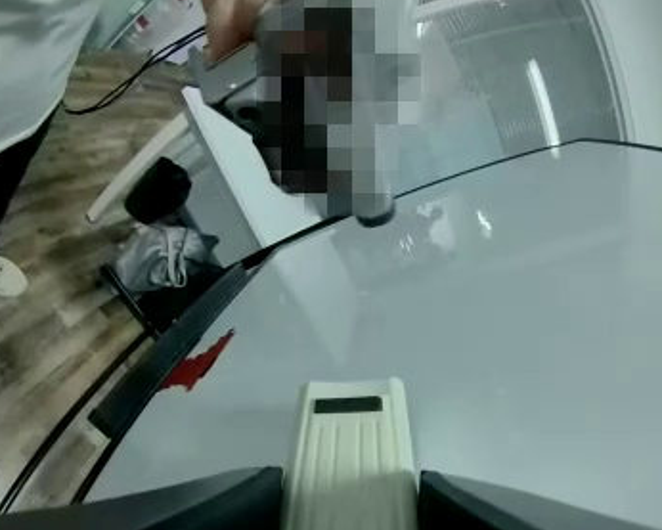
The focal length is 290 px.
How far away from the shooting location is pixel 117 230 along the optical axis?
125.6cm

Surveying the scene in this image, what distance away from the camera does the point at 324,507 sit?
0.242 ft

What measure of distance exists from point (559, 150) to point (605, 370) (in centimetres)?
71.5

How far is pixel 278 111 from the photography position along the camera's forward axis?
0.606 feet

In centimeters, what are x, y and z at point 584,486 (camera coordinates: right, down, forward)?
(10.2, 8.3, 6.7)

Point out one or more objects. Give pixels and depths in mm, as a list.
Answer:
- eraser (353, 460): 85 mm

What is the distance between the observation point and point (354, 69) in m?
0.152

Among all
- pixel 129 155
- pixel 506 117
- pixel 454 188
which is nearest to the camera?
pixel 454 188

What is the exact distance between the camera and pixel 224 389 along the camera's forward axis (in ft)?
0.904

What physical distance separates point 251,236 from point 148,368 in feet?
2.165

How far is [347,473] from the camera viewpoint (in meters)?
0.082

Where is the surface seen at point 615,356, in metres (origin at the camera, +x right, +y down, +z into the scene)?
(0.155, 0.041, 0.111)

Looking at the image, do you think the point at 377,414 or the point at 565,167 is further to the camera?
the point at 565,167

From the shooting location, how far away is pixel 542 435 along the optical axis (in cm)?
9.8

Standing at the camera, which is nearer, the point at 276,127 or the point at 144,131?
the point at 276,127

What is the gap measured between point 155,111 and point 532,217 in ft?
7.501

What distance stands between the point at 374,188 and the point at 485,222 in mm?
270

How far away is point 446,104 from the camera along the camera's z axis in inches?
49.85
